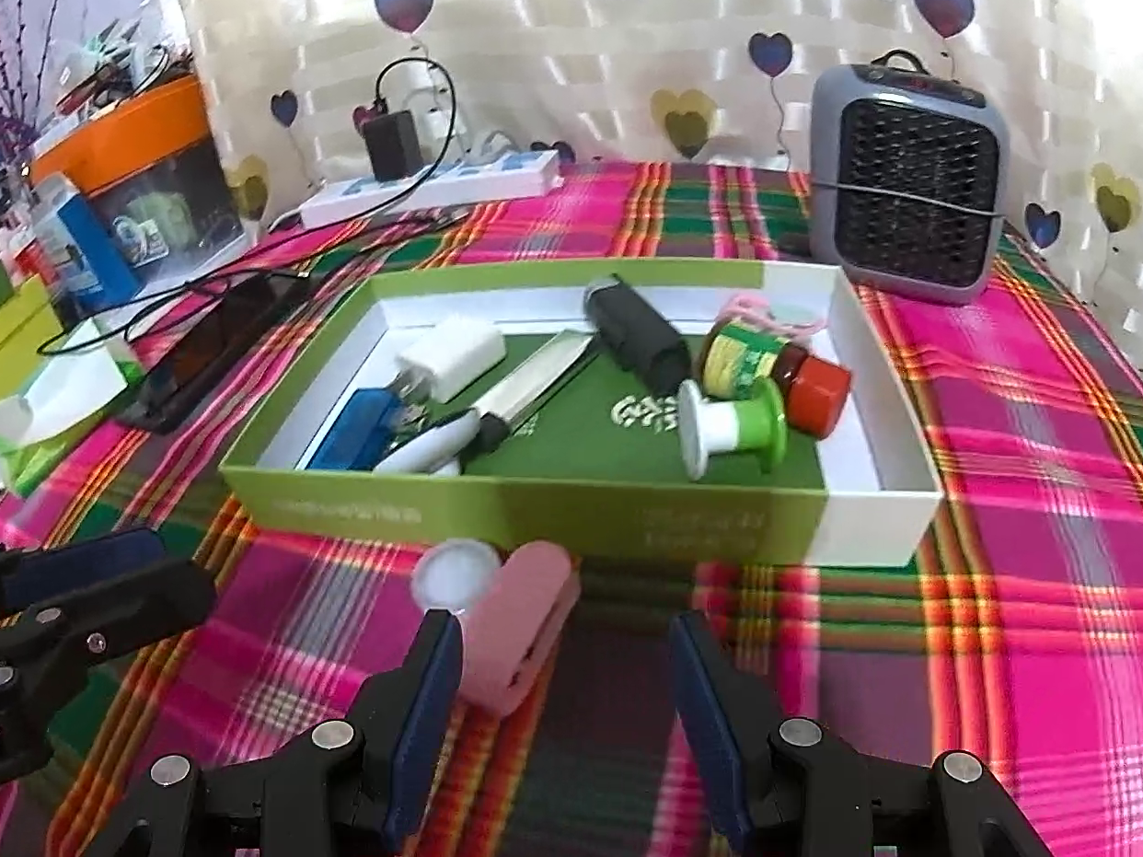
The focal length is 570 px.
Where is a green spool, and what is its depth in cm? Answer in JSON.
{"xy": [735, 427], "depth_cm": 17.9}
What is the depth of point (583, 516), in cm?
16.3
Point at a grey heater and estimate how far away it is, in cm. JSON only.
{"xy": [906, 179], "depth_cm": 22.3}
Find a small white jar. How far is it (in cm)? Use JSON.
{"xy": [455, 574], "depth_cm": 15.9}
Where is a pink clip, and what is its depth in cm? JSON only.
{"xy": [514, 639], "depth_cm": 13.8}
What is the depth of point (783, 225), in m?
0.352
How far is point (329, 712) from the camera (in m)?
0.150
